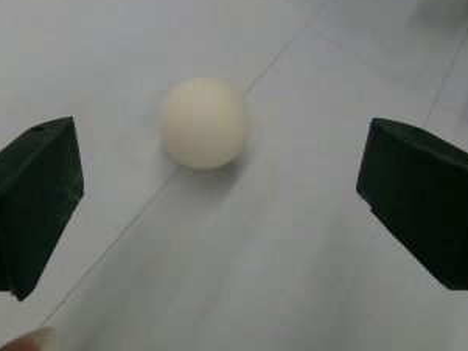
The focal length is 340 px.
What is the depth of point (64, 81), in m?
0.175
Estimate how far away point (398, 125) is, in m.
0.089
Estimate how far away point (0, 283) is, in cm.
7.1
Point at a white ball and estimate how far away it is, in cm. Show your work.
Location: (204, 117)
Edge pixels: (204, 78), (204, 168)
Span in the image = 168 − 78 = 90 px
True span ≈ 3.7 cm
Distance from the camera = focal length × true span ÷ span in the image = 340 × 3.7 ÷ 90 = 14.0 cm
